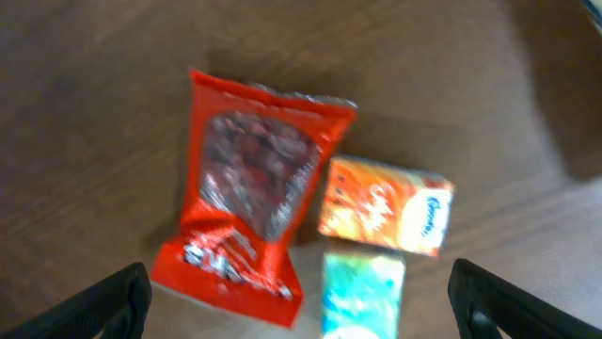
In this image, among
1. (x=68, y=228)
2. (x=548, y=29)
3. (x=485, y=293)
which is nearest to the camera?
(x=485, y=293)

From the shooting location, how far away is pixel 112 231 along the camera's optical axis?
260 millimetres

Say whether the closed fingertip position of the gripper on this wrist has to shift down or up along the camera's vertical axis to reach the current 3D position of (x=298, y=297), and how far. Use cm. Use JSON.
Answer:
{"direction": "down", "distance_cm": 5.3}

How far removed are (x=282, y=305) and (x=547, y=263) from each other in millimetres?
183

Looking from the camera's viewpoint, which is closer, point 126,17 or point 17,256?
point 126,17

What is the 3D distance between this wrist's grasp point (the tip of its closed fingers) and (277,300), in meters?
0.128

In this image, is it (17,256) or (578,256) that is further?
(17,256)

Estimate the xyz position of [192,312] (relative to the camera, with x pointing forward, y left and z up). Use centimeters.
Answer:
(26.1, 9.4, -12.2)

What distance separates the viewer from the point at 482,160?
20.1 cm

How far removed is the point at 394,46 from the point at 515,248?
0.160 metres

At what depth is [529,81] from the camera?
189 mm

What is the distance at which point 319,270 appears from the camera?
0.235 metres

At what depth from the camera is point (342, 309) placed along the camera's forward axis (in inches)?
8.04

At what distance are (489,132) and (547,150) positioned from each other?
3.7cm

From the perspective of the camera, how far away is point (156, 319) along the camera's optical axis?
0.268 metres

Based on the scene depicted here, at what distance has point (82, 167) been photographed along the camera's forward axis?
0.836 feet

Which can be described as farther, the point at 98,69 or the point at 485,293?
the point at 98,69

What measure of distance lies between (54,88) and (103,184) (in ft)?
0.285

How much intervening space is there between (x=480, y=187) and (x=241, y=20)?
20.0 cm

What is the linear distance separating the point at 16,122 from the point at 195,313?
22.3 centimetres

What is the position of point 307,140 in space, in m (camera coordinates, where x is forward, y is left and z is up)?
(0.186, -0.003, 0.018)

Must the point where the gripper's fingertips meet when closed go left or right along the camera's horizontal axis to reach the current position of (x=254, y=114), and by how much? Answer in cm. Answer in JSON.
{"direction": "left", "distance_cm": 2.9}

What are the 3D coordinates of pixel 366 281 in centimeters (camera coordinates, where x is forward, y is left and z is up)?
(19.9, -4.2, -7.2)

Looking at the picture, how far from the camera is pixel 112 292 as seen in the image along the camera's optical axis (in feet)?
0.252

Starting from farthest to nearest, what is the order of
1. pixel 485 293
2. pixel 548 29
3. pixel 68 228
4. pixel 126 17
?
1. pixel 68 228
2. pixel 126 17
3. pixel 548 29
4. pixel 485 293

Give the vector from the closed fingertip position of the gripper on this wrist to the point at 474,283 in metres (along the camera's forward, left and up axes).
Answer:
(-0.013, -0.048, 0.003)

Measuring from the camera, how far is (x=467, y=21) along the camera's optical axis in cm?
18.9
